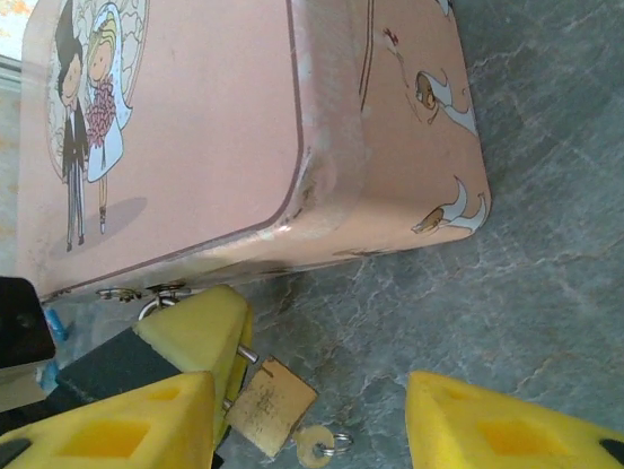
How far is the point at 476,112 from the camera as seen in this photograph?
0.15 meters

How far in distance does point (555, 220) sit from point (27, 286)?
0.719 feet

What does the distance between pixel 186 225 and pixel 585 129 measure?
118 mm

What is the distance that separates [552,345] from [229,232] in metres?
0.10

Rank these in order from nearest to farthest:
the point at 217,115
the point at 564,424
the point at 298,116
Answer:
the point at 564,424
the point at 298,116
the point at 217,115

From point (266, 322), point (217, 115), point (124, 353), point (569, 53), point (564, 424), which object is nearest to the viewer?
point (564, 424)

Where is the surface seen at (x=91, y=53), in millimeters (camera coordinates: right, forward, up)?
(-92, 181, 75)

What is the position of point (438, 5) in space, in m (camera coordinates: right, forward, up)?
(0.042, 0.144, 0.076)

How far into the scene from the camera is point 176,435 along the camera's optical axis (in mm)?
69

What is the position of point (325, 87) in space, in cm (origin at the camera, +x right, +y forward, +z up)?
(0.3, 9.1, 3.1)

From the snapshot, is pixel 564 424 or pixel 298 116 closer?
pixel 564 424

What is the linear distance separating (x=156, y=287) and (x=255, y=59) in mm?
101

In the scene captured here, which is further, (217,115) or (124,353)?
(124,353)

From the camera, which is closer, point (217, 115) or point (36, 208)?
point (217, 115)

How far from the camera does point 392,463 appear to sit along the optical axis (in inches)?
6.63

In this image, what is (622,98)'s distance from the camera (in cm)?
12.2

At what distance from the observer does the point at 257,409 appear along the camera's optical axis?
168 mm

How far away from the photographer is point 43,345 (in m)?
0.19

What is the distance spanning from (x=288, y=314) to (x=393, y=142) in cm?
12.7

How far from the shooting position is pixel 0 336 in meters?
0.18

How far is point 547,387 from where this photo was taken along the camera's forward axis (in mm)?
132

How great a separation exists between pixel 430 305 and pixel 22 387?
168 mm

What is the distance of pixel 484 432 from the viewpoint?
0.07m
